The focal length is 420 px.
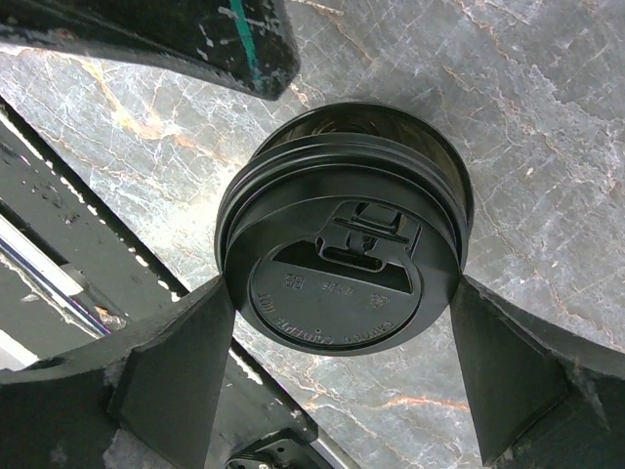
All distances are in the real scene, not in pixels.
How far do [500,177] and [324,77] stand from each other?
0.12 metres

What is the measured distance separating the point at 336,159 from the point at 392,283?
0.147ft

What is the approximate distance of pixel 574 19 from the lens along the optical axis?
0.671 feet

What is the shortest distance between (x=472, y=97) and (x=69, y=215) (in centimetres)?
24.3

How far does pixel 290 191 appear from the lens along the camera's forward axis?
12.1cm

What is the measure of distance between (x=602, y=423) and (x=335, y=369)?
27.2cm

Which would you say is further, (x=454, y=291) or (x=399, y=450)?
(x=399, y=450)

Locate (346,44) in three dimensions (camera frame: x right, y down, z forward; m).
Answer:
(0.018, -0.097, 0.214)

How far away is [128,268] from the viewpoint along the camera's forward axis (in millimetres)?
279

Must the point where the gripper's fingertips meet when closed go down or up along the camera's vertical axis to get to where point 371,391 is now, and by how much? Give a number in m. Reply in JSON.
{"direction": "down", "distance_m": 0.106}

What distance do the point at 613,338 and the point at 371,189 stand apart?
296mm

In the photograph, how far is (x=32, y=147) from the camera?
0.802 ft

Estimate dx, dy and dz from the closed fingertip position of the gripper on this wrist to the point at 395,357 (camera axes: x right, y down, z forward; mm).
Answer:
(52, 75, 162)

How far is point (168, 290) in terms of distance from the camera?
0.29 metres

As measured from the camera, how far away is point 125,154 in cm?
24.5

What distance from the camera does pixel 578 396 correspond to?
0.06 metres

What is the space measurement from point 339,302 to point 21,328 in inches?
10.26

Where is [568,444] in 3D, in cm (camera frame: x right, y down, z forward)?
(4.3, 3.5, 6.6)

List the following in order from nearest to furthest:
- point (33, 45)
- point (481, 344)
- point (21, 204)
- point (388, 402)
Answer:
point (33, 45) < point (481, 344) < point (21, 204) < point (388, 402)

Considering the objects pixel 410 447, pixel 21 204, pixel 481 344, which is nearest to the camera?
pixel 481 344

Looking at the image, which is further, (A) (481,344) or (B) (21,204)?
(B) (21,204)

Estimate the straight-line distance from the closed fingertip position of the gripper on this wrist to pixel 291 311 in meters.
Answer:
0.02

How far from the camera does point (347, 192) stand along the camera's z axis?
0.382 ft

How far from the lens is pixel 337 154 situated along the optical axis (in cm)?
12.2

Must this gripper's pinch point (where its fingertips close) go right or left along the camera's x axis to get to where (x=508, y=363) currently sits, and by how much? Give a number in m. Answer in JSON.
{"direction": "right", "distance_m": 0.033}

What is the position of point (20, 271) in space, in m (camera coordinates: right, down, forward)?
(-0.182, 0.023, 0.279)
